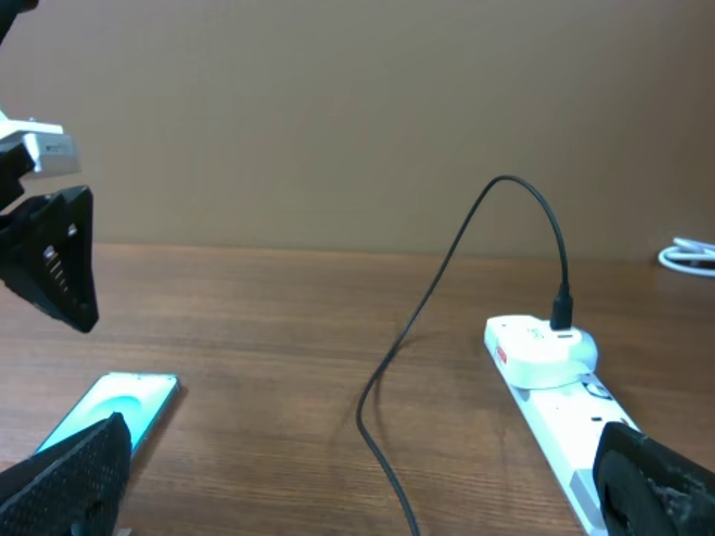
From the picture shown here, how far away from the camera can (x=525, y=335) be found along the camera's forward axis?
1.210 feet

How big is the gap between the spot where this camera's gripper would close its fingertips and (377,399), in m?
0.298

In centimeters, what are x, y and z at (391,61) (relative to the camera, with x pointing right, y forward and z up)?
(3.8, 54.6, 23.4)

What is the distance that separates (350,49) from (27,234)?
0.425 m

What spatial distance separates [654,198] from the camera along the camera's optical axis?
585 millimetres

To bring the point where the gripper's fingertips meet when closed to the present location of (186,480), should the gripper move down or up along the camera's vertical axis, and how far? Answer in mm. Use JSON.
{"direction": "down", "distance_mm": 103}

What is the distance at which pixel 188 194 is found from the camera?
643 millimetres

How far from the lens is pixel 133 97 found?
594 millimetres

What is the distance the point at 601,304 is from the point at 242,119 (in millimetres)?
468

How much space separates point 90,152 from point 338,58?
0.349m

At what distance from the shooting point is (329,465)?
32.4 centimetres

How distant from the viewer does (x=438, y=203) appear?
2.017 ft

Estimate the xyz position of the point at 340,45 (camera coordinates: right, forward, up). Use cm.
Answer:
(-1.9, 54.4, 25.2)

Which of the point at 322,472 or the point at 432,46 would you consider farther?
the point at 432,46

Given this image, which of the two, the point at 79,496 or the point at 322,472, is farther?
the point at 322,472

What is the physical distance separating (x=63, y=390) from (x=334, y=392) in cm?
22.2

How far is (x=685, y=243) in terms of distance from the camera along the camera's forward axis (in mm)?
598

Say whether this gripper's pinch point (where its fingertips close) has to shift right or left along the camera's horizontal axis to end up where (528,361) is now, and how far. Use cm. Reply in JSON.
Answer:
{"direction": "right", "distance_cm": 12.3}

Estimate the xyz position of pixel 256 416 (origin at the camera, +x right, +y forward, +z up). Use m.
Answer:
(-0.076, 0.367, -0.113)

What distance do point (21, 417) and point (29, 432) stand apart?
0.067 ft

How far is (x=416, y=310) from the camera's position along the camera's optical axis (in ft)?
1.663

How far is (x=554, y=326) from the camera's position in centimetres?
36.6

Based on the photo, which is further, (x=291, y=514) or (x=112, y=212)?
(x=112, y=212)

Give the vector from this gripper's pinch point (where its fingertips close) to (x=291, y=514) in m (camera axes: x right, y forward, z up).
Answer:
(-0.041, 0.197, -0.115)

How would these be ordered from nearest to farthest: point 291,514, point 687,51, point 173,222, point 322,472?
point 291,514, point 322,472, point 687,51, point 173,222

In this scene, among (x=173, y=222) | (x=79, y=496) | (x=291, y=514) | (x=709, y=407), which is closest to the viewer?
(x=79, y=496)

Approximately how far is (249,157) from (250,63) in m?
0.111
